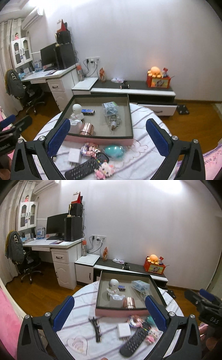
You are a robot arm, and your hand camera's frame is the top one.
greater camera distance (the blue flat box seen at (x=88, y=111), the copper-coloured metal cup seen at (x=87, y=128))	blue flat box
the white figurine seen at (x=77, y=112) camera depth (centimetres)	34
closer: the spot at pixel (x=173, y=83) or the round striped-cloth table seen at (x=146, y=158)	round striped-cloth table seen at (x=146, y=158)
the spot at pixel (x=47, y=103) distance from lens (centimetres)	168
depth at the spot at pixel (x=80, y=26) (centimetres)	111
